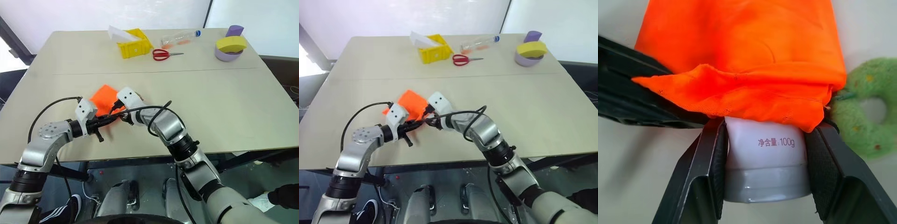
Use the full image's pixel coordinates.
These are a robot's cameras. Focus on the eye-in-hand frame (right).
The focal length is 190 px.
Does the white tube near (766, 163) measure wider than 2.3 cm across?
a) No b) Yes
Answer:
b
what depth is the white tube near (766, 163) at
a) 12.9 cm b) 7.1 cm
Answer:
b
